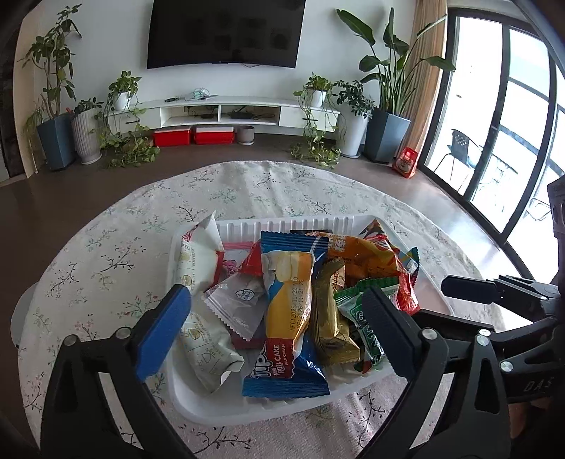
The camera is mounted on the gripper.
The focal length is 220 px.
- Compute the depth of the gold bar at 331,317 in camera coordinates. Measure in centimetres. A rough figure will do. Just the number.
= 15
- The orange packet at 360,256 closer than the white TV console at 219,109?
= yes
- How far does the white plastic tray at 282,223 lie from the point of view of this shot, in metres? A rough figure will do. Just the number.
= 0.26
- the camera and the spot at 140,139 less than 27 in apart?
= no
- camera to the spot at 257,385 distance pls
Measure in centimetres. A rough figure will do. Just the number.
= 12
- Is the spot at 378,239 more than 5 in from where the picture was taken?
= yes
